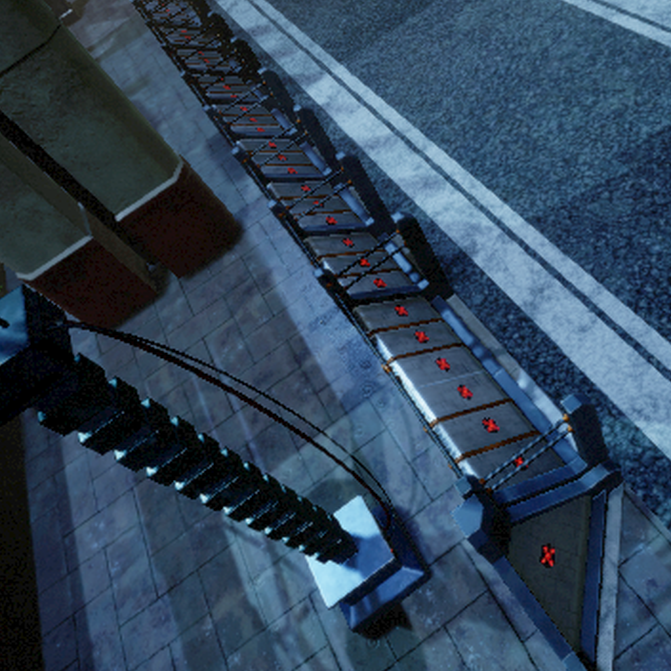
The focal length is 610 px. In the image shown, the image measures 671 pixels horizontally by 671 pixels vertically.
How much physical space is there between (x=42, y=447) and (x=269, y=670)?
4058 millimetres

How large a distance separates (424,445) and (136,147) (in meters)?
4.37

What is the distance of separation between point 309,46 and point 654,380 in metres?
8.11

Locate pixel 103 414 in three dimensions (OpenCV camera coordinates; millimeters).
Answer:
(-934, 320, 2724)

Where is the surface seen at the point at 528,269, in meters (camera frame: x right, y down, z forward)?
(1.94, -0.66, 5.83)

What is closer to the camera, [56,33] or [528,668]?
[528,668]

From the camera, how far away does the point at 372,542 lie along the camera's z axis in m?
4.52

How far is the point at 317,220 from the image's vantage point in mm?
6706

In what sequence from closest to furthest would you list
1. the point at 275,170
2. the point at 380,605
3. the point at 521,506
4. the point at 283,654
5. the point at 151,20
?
1. the point at 521,506
2. the point at 380,605
3. the point at 283,654
4. the point at 275,170
5. the point at 151,20

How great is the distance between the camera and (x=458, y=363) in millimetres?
5152

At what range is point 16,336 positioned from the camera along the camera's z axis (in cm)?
232

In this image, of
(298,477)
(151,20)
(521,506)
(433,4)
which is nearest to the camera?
(521,506)

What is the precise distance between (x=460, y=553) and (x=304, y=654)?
1.44 meters

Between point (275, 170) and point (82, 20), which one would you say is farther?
point (82, 20)

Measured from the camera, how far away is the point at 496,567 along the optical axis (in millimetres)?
3805

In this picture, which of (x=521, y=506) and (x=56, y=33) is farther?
(x=56, y=33)

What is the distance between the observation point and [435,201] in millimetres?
6908

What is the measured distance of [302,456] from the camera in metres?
5.92

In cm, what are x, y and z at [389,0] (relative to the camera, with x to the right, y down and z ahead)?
(93, -558, 985)

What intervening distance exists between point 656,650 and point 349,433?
3.00 metres

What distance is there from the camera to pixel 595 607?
3.98m

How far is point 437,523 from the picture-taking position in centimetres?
497

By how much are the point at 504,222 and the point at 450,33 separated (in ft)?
13.0
